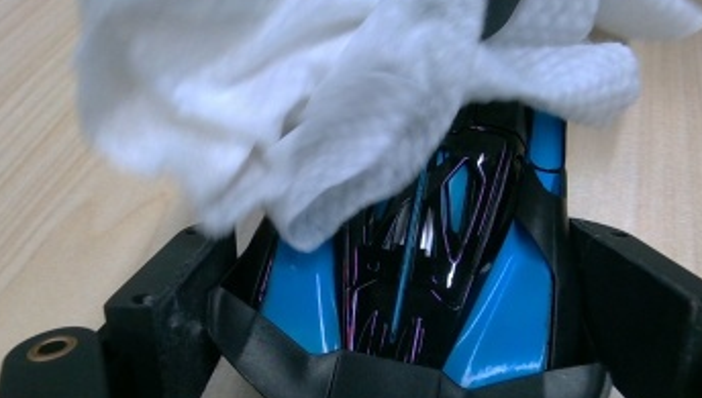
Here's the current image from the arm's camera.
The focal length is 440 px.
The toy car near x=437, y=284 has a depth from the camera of 0.074 metres.
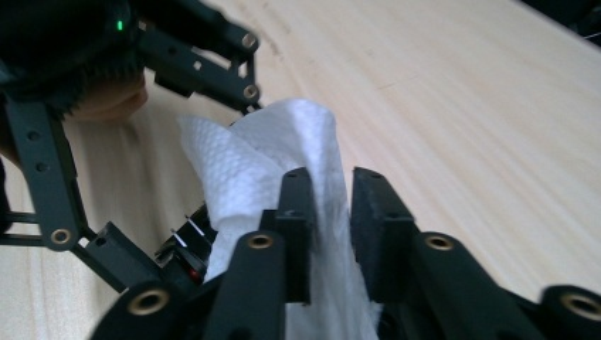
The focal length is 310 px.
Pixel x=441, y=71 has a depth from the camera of 0.273 metres.
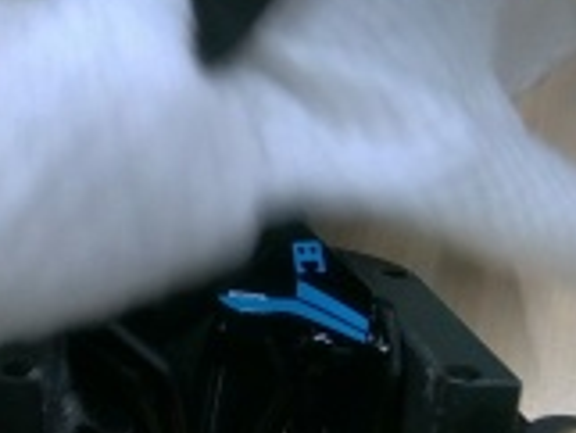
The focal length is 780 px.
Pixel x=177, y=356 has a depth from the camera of 0.080 metres.
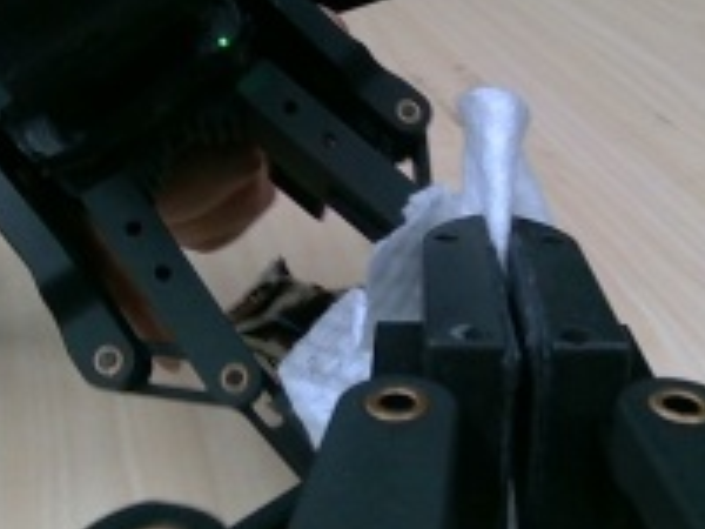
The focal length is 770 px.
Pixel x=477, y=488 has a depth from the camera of 0.077 metres.
